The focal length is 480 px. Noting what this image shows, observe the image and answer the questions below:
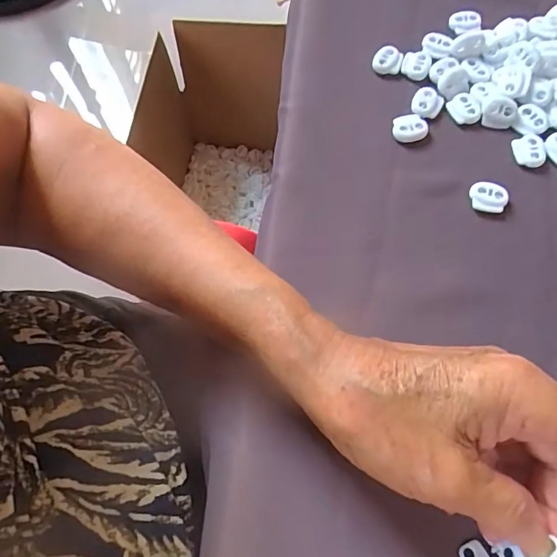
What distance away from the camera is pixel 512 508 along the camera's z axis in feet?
0.60

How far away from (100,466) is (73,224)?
0.13m

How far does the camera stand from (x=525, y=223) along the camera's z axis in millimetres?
288

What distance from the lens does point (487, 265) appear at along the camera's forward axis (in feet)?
0.91

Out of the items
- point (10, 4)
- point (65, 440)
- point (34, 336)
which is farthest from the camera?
point (10, 4)

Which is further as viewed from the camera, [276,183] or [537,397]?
[276,183]

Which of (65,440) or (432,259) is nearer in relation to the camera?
(65,440)

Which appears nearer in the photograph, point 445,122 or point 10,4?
point 445,122

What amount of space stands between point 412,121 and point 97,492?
282 millimetres

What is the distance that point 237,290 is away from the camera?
0.701 ft

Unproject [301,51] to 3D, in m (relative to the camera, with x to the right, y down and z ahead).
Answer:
(0.017, -0.163, 0.346)

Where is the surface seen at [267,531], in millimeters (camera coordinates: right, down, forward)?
(-5, 123, 233)

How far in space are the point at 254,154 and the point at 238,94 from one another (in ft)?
0.43

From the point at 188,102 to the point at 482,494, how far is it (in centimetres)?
75.9

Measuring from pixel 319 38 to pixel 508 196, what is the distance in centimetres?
17.5

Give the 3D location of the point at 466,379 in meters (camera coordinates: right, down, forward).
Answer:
(0.070, 0.038, 0.179)

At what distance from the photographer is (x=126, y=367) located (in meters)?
0.30

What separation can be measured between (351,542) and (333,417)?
0.283 ft

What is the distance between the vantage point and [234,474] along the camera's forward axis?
245mm

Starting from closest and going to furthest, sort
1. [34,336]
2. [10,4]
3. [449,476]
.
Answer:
[449,476], [34,336], [10,4]

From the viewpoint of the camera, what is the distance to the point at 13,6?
1.09 meters

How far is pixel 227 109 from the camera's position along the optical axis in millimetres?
814

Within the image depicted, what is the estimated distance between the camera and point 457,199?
0.30 meters
